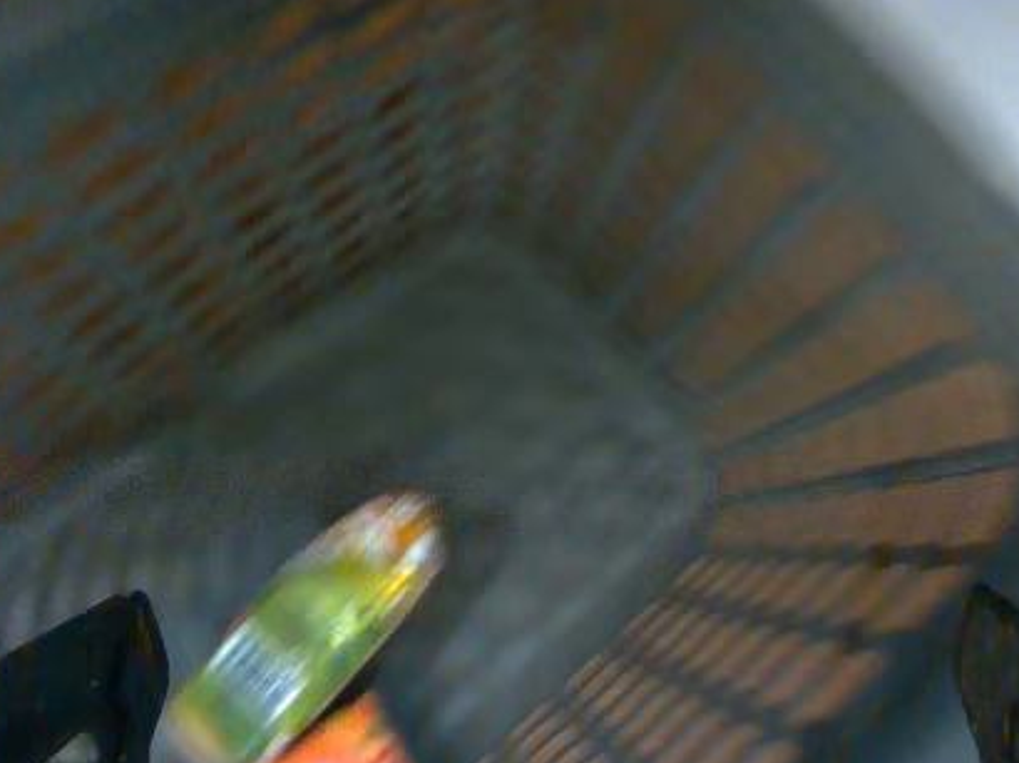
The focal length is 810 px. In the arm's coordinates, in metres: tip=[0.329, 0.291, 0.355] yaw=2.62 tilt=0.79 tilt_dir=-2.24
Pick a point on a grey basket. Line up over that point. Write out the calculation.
Grey basket: at (428, 195)
Spot straight below the gripper: (464, 620)
Error right in the image ~ -0.029 m
Error up in the image ~ 0.206 m
Image right, in the arm's axes = (cos(yaw), sin(yaw)) = (cos(2.62), sin(2.62)) = (-0.867, 0.498)
Image up, in the arm's axes = (-sin(yaw), cos(yaw)) = (-0.498, -0.867)
Move = error right * image right + error up * image up = -0.029 * (-0.867, 0.498) + 0.206 * (-0.498, -0.867) = (-0.077, -0.193) m
Target = tip + move = (0.329, 0.291) + (-0.077, -0.193) = (0.252, 0.098) m
Distance to move = sqrt((-0.077)**2 + (-0.193)**2) = 0.208 m
Lined up before the move (within 0.02 m)? 0.208 >= 0.02, so no
